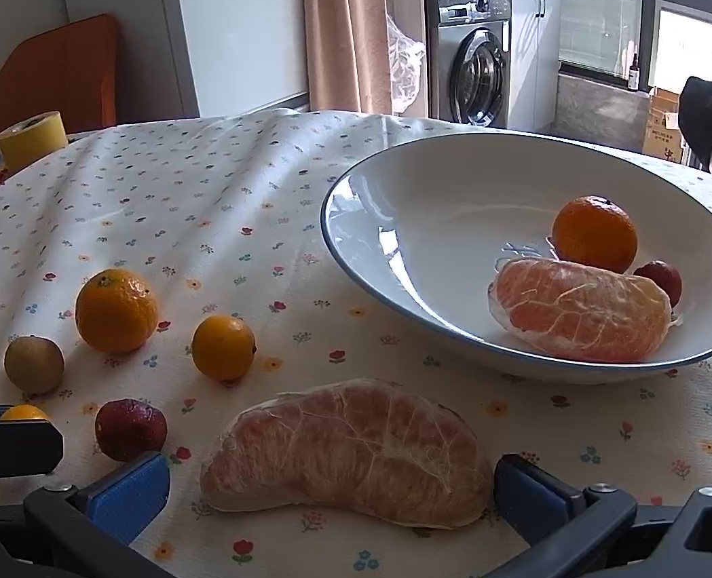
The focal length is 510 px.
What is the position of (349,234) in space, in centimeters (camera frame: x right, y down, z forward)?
(-0.3, -2.4, 22.0)

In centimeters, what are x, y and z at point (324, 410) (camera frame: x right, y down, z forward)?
(-1.0, 3.8, 15.5)

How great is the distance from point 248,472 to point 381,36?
1246mm

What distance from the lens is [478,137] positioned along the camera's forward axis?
29.6cm

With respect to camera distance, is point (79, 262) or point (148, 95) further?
point (148, 95)

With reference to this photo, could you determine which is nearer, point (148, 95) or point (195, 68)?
point (195, 68)

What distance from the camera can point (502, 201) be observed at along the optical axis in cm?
28.5

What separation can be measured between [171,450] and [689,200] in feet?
0.93

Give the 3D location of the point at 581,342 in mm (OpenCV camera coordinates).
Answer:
(81, 18, 168)

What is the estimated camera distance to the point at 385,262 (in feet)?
0.74

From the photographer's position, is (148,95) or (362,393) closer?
(362,393)

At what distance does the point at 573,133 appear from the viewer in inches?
98.47

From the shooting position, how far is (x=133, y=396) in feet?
0.61

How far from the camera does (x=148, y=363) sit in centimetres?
20.2

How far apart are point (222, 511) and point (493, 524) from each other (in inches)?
3.35

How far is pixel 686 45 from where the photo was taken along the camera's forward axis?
1.93 meters

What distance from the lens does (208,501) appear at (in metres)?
0.14

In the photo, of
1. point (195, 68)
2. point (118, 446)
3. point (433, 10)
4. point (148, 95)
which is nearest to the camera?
point (118, 446)

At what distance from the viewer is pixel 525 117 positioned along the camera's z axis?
86.72 inches

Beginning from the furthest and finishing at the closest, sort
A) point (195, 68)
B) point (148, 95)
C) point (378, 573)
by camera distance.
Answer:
point (148, 95) > point (195, 68) > point (378, 573)

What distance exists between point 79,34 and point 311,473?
1.19 metres

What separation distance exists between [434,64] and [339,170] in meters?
1.35

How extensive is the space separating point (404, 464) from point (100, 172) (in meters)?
0.38
